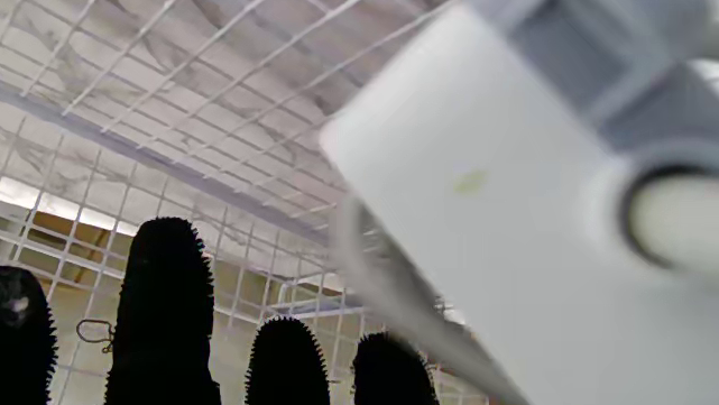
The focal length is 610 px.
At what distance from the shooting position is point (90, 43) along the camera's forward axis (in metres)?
0.198

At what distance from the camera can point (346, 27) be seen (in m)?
0.175

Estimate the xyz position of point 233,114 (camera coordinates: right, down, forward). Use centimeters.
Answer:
(-4.8, -3.3, 23.0)

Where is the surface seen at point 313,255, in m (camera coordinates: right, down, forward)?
(-0.029, 0.032, 0.370)

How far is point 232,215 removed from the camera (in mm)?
333

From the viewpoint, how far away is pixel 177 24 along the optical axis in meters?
0.184

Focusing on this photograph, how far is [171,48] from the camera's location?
0.196 m

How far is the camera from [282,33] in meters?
0.182

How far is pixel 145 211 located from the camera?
346mm

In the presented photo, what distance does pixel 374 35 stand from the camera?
0.177m

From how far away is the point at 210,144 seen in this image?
255 millimetres

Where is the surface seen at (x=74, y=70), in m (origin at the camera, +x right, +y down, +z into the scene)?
(-0.105, -0.049, 0.216)
